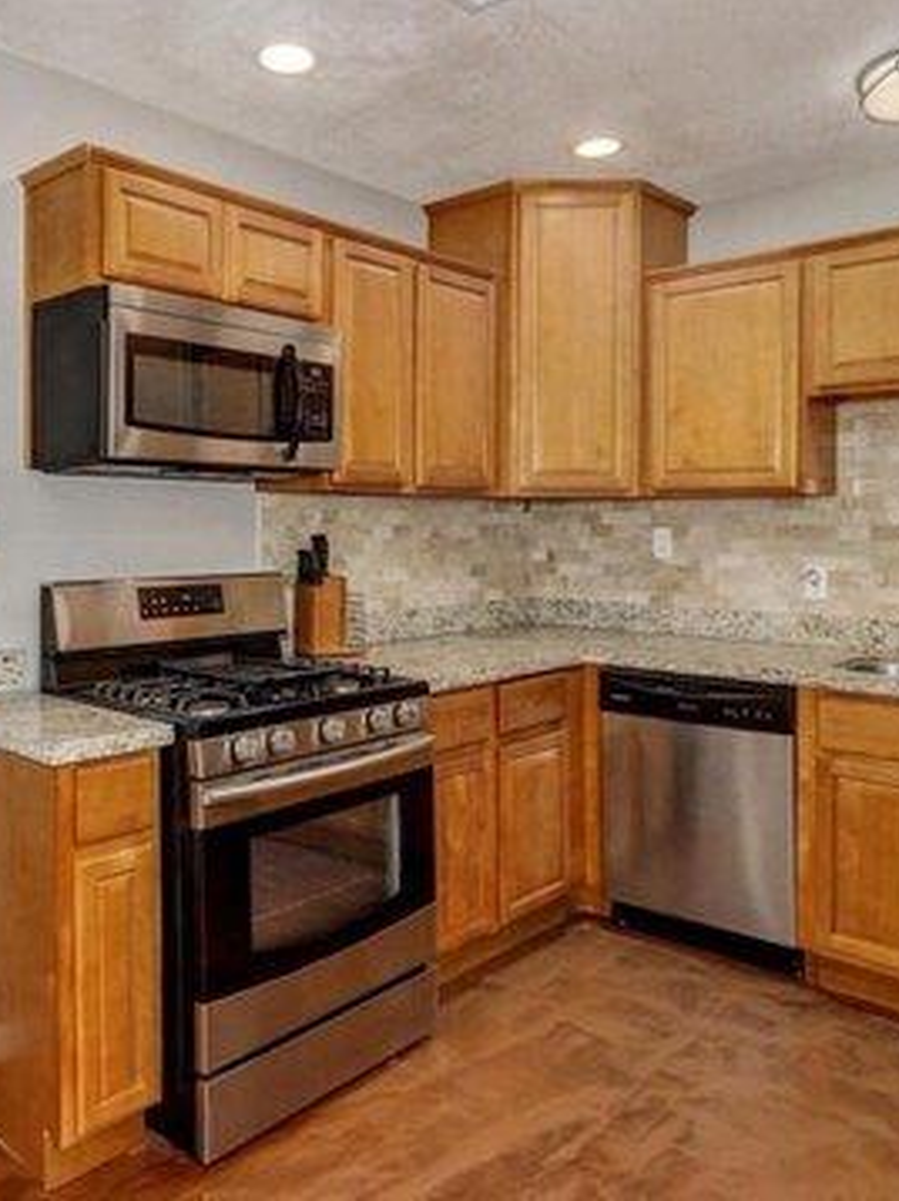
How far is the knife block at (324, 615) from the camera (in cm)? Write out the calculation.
Edge pixels: (325, 576), (324, 657)
Real size ≈ 26.4 cm
Size in the image = √((325 - 324)² + (657 - 576)²) = 81 px
Focal length ≈ 1010 px
Depth = focal length × real size / size in the image = 1010 × 26.4 / 81 = 329.2 cm
